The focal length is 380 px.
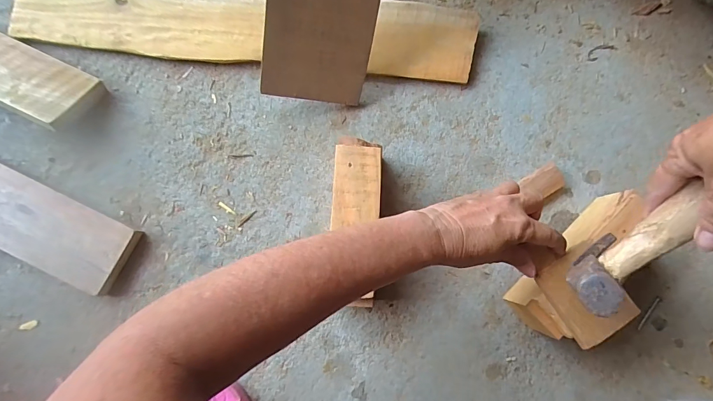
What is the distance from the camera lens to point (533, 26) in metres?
0.509

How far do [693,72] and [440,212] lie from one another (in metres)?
0.473

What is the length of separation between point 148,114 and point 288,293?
39.1cm

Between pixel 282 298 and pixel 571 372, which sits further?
pixel 571 372

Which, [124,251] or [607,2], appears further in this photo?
[607,2]

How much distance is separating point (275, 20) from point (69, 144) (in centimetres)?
31.5

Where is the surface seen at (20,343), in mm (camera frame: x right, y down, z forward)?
(-386, 164, 472)

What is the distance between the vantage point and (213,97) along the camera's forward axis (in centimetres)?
50.7

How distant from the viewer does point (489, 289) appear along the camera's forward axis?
0.453 m

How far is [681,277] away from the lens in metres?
0.446

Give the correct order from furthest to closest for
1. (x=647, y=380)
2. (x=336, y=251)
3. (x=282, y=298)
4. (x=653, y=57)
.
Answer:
(x=653, y=57)
(x=647, y=380)
(x=336, y=251)
(x=282, y=298)

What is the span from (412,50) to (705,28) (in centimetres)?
43.2

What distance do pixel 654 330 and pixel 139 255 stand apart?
24.59 inches

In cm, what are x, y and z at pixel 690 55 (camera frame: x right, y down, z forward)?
(47.3, -20.5, 49.6)

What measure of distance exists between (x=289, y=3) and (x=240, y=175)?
0.702 feet

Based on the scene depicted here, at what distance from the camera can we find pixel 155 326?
0.204 meters

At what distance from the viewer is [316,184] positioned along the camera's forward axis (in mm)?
483

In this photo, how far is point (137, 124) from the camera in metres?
0.502

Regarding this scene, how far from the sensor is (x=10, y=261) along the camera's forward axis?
19.12 inches

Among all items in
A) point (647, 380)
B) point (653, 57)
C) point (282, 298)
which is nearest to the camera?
point (282, 298)

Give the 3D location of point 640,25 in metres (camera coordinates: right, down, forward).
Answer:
(0.408, -0.251, 0.506)

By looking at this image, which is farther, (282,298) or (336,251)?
(336,251)

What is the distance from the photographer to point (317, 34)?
1.435 feet
